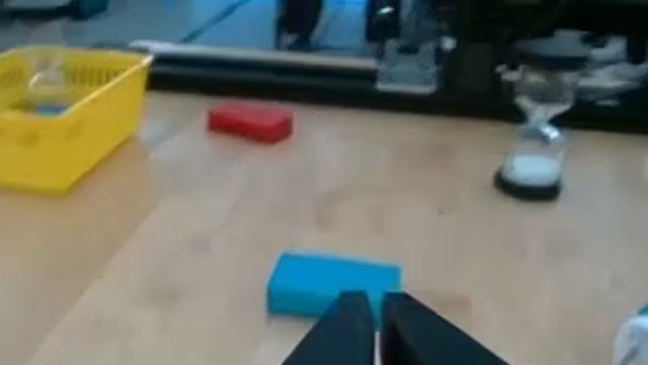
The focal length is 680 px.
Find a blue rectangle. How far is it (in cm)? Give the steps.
Position in the image: (311, 276)
Edges: (270, 282), (399, 291)
Size in the image = √((399 - 270)² + (291 - 282)²) = 129 px
True size ≈ 6.1 cm
Distance from the camera = focal length × true size / size in the image = 680 × 6.1 / 129 = 32.2 cm
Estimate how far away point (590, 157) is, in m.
0.52
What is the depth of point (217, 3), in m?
4.42
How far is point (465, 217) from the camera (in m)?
0.42
